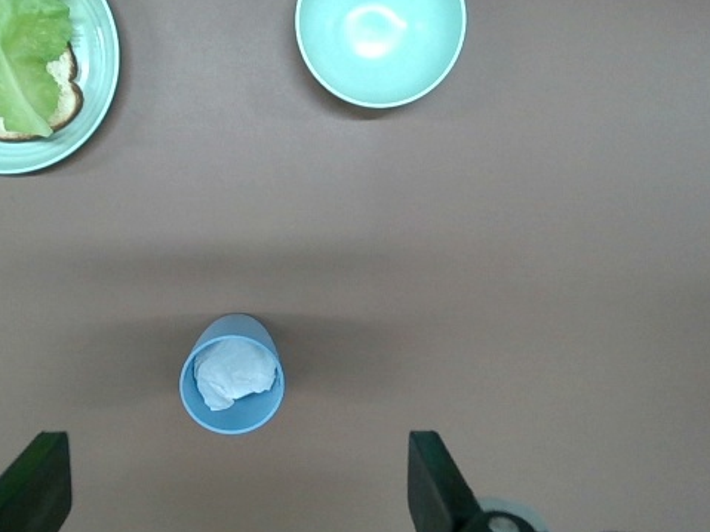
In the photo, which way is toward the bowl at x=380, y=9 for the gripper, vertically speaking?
Up

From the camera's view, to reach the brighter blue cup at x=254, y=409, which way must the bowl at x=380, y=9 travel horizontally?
Left

